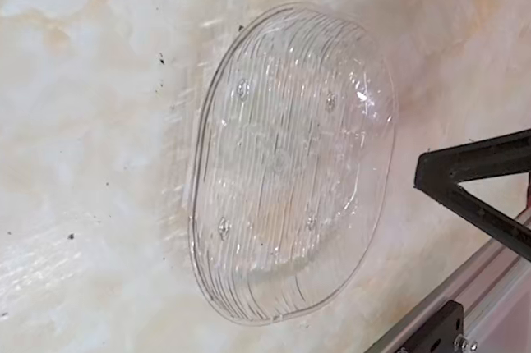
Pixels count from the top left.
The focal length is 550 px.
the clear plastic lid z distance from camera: 291mm
